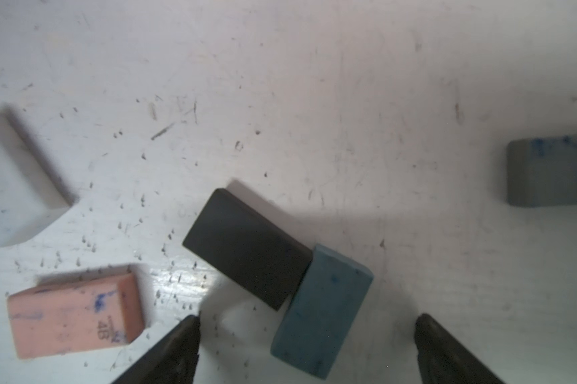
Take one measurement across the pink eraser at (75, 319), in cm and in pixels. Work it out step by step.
Real size ≈ 2.5 cm
Edges: (71, 283), (80, 350)
Size in pixels = √((80 - 71)² + (350 - 283)²) = 68 px
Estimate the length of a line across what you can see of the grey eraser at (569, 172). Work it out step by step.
Real size ≈ 2.5 cm
Edges: (566, 135), (572, 205)
Size in pixels = √((572 - 566)² + (205 - 135)²) = 70 px
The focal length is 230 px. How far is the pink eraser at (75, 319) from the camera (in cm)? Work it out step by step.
Distance from the camera = focal length · real size / size in pixels = 230 · 2.5 / 68 = 8.5 cm
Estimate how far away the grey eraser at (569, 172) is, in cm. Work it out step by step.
Distance from the camera = focal length · real size / size in pixels = 230 · 2.5 / 70 = 8.2 cm
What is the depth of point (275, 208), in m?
0.094
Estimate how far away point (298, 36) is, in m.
0.090
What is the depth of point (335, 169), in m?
0.094
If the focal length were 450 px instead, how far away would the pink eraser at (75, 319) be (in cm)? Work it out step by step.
Distance from the camera = focal length · real size / size in pixels = 450 · 2.5 / 68 = 16.5 cm
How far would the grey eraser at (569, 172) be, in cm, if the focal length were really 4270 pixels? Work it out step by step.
Distance from the camera = focal length · real size / size in pixels = 4270 · 2.5 / 70 = 152.5 cm
